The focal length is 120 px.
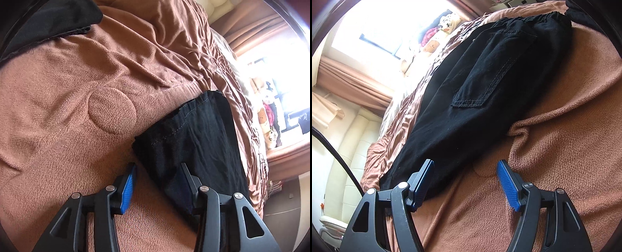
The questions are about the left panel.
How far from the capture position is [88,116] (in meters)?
0.095

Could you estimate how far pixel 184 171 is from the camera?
0.326ft

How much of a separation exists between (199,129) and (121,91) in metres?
0.122

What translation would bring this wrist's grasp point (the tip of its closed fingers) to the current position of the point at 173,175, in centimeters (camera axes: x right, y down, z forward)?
(1.9, 0.9, -1.3)

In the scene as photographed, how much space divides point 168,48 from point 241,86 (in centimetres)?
63.0

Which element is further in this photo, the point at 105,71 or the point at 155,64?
the point at 155,64

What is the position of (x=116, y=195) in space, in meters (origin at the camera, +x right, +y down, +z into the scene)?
(-0.027, 0.042, 0.070)

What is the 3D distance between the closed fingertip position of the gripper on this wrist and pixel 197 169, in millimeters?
58

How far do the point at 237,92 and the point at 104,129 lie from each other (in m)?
0.728

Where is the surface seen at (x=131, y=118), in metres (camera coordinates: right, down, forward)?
(-0.025, -0.016, 0.123)

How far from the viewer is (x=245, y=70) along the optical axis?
0.914 meters

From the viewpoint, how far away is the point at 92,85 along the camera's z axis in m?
0.100

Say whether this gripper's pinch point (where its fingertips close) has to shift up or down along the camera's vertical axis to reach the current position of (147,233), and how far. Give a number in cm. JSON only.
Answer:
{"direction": "down", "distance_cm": 6.2}

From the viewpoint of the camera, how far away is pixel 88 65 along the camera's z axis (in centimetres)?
10.3

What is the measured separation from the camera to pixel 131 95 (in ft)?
0.434

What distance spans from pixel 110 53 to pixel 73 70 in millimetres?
48

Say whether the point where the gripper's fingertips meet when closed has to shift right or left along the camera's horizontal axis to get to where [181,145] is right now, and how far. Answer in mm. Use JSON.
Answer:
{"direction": "right", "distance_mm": 30}

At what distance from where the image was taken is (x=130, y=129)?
119 mm

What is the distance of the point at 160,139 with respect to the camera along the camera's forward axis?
0.385 feet

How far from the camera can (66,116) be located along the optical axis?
80 mm

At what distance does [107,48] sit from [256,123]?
1.072 meters

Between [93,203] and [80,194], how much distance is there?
0.012m

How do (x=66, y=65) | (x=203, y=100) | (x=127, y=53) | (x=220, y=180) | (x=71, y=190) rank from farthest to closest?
1. (x=203, y=100)
2. (x=220, y=180)
3. (x=127, y=53)
4. (x=66, y=65)
5. (x=71, y=190)

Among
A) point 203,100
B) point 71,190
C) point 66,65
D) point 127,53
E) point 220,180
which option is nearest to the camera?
point 71,190

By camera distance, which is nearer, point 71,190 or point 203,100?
point 71,190

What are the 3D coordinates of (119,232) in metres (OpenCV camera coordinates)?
(-0.032, 0.085, 0.073)

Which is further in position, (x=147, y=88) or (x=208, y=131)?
(x=208, y=131)
